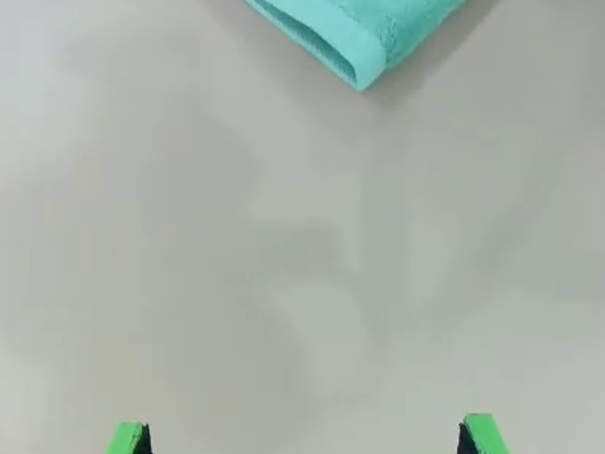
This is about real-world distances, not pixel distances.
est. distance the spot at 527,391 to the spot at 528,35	21 cm
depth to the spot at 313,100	30 cm
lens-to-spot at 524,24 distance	30 cm
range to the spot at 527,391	29 cm
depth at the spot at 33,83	29 cm
